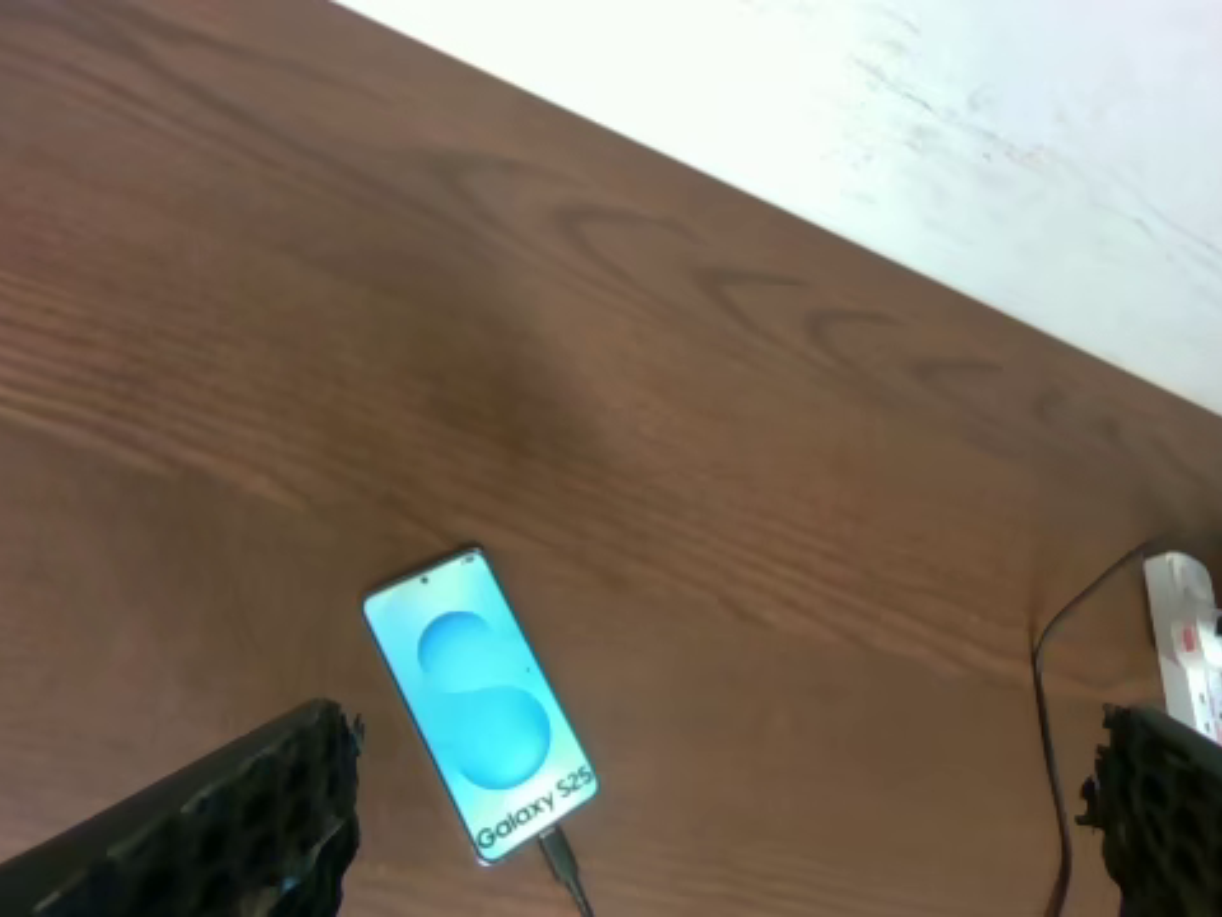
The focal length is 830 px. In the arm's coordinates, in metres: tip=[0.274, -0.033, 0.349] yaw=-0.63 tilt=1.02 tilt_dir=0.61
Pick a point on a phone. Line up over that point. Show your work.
Phone: pixel (477, 696)
Going straight down, the gripper lands at: (351, 848)
Gap right in the image ≈ 0.045 m
Gap up in the image ≈ 0.072 m
Image right, in the arm's axes = (cos(yaw), sin(yaw)) = (cos(-0.63), sin(-0.63)) = (0.808, -0.589)
Image up, in the arm's axes = (-sin(yaw), cos(yaw)) = (0.589, 0.808)
Move = gap right × image right + gap up × image up = 0.045 × (0.808, -0.589) + 0.072 × (0.589, 0.808) = (0.079, 0.032) m
New position = tip + move = (0.274, -0.033) + (0.079, 0.032) = (0.353, -0.001) m
Distance to move = √(0.079² + 0.032²) = 0.085 m
Already lined up (within 0.02 m)? 0.085 ≥ 0.02, so no
